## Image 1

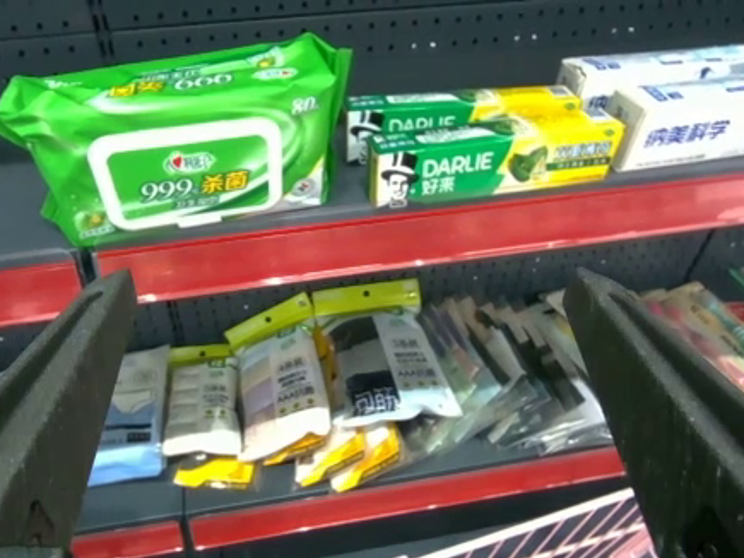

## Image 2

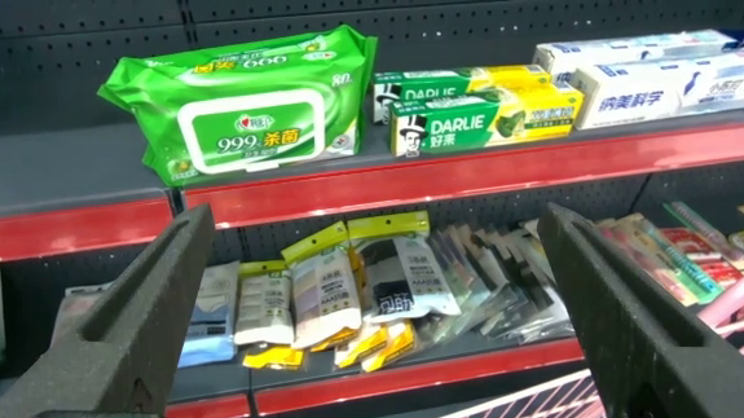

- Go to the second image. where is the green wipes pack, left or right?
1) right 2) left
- 2
